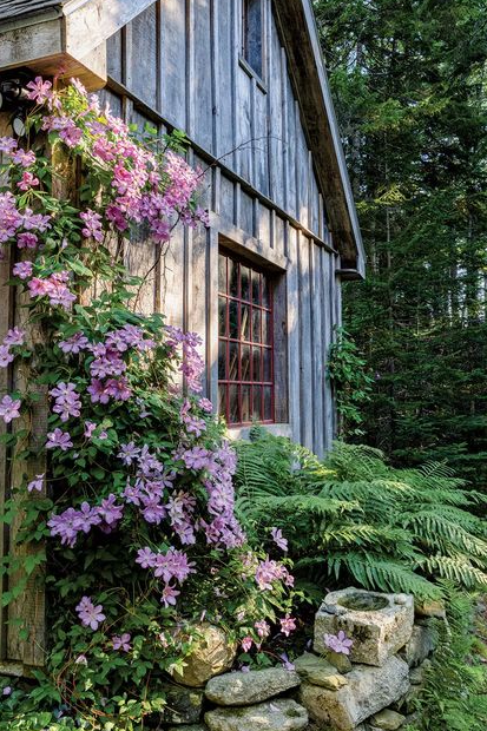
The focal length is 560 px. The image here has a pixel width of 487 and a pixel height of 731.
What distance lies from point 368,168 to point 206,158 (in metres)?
7.21

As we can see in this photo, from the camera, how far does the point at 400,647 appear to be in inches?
105

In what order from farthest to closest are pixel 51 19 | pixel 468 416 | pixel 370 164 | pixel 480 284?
pixel 480 284 → pixel 370 164 → pixel 468 416 → pixel 51 19

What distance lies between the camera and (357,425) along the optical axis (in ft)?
27.9

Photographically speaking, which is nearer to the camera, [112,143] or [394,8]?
[112,143]

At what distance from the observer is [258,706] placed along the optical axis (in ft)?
7.52

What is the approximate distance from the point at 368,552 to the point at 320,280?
370 centimetres

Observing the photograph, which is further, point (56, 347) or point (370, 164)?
point (370, 164)

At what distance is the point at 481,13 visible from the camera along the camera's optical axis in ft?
30.0

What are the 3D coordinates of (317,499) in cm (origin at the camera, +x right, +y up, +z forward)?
(41, -73, 303)

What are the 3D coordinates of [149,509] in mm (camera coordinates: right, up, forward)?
(-376, -578, 2229)

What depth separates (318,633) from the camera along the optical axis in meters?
2.53

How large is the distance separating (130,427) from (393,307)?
7.61 metres

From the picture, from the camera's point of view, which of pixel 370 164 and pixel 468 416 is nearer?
pixel 468 416

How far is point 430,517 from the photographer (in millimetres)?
3516

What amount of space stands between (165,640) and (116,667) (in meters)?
0.22

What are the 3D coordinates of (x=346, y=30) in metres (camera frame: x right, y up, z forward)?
(1.84, 6.00, 10.18)

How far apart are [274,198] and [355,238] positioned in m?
1.89

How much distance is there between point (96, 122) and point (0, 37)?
1.52ft

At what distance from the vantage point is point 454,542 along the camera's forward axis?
3.43 m

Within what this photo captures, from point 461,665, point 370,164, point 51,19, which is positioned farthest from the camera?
point 370,164

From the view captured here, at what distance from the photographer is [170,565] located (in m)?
2.23

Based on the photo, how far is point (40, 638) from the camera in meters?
2.36
